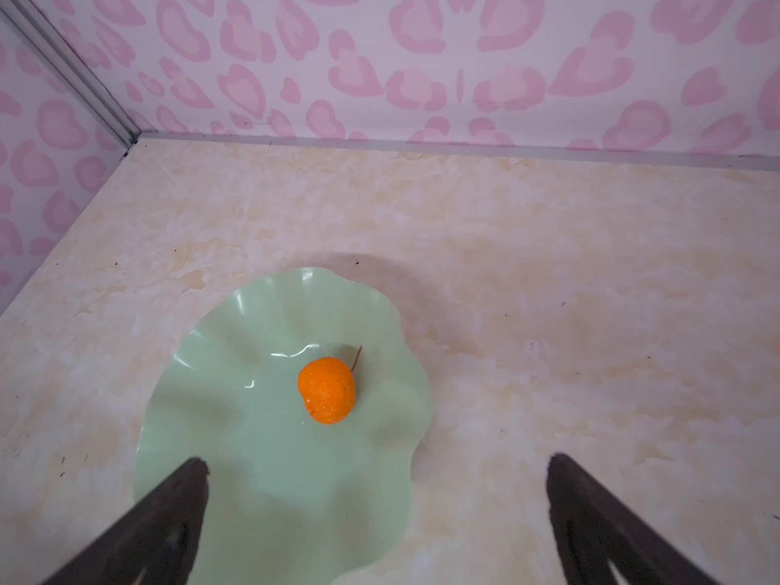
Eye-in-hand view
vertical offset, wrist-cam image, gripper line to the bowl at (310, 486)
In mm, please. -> 176 mm down
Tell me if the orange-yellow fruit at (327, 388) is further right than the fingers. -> no
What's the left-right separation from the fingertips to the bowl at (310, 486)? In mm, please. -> 49 mm left
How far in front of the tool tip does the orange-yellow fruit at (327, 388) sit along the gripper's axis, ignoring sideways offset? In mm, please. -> about 139 mm
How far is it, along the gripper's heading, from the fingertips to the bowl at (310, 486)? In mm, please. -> about 115 mm
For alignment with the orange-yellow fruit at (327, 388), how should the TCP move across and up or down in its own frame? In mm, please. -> 33 mm left and 102 mm down
